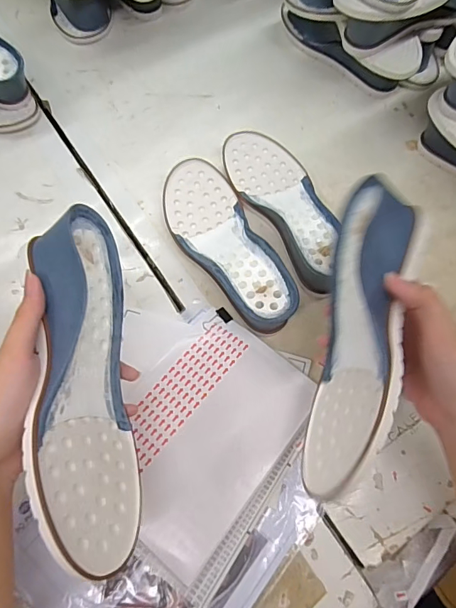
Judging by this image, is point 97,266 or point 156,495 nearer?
point 97,266

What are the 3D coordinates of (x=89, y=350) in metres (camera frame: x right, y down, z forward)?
(-0.101, 0.034, 0.305)

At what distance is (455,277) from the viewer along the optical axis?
0.481 m

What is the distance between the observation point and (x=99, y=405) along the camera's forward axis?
0.314 m

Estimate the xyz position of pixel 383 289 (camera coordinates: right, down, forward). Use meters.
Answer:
(0.116, -0.011, 0.312)

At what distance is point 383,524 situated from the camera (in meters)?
0.375

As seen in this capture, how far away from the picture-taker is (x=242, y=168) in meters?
0.530

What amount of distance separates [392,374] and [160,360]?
22.9 centimetres

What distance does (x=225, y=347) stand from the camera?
431 millimetres

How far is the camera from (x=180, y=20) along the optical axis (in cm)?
65.4

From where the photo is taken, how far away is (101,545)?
25.7 centimetres

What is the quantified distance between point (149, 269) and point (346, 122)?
0.348 metres

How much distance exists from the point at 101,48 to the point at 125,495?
62.5 centimetres

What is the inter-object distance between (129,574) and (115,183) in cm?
42.8

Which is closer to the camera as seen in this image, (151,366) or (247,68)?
(151,366)

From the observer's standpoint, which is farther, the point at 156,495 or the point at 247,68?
the point at 247,68

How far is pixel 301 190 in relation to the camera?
0.516m

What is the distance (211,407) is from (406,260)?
8.62 inches

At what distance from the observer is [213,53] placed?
62.8 cm

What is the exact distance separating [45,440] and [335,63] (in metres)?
0.632

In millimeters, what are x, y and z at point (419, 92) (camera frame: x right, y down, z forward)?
(276, -305, 599)

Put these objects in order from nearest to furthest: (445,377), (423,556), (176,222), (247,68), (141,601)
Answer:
(445,377) < (141,601) < (423,556) < (176,222) < (247,68)

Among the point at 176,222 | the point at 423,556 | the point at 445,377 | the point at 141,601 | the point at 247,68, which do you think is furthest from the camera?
the point at 247,68
